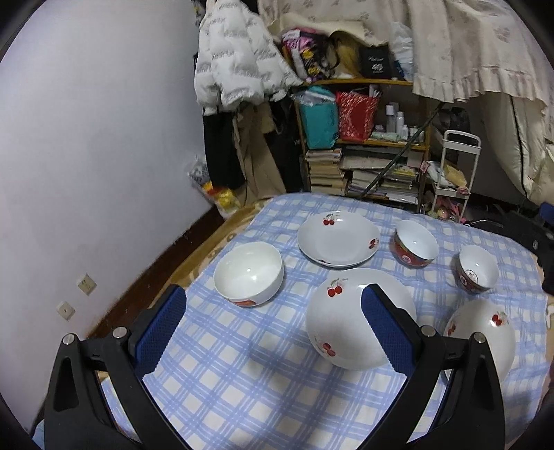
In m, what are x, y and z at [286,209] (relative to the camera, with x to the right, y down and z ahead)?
(0.037, -0.047, 0.629)

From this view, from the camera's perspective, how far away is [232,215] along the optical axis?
2.386 ft

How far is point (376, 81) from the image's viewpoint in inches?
28.91

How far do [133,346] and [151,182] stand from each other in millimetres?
1150

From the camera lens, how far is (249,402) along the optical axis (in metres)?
0.24

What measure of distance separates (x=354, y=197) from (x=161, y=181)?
3.611 feet

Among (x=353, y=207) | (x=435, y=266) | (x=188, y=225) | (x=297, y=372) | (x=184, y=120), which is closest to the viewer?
(x=297, y=372)

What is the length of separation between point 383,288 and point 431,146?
941 millimetres

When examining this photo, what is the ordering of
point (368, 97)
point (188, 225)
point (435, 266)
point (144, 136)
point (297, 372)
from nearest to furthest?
1. point (297, 372)
2. point (435, 266)
3. point (368, 97)
4. point (144, 136)
5. point (188, 225)

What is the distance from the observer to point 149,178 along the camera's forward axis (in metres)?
0.98

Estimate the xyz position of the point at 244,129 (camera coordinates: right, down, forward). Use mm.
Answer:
(-151, -495, 1024)

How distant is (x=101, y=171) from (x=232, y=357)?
0.98 metres

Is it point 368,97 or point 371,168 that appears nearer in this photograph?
point 368,97

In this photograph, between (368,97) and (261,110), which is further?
(261,110)

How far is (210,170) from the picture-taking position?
43.85 inches

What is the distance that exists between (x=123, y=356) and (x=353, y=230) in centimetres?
51.1

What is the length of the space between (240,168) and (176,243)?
1.964 ft

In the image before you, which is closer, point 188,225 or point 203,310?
point 203,310

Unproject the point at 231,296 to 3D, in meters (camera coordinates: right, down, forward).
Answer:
(-0.082, 0.138, 0.392)

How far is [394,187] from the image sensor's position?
3.478ft

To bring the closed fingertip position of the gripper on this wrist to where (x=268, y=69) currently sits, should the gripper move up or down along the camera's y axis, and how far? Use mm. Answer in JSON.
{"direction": "up", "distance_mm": 724}

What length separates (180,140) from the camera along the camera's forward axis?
1.08m

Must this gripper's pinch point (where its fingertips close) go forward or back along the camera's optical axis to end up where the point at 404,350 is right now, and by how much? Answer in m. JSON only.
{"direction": "back", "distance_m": 0.071}

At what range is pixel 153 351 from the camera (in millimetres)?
64

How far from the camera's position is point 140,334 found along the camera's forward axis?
61 millimetres

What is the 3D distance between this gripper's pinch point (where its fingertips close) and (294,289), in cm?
27.9

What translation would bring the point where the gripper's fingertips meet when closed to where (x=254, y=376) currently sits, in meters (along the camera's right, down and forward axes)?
(-0.031, 0.203, 0.144)
